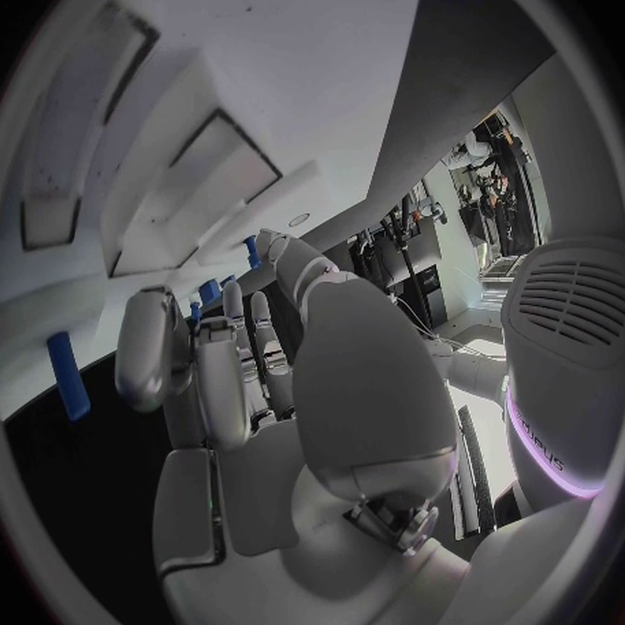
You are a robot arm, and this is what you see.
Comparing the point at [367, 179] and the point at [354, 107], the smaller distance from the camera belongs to the point at [354, 107].
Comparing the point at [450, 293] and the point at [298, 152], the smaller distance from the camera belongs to the point at [298, 152].
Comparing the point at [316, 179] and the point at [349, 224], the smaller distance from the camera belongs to the point at [316, 179].
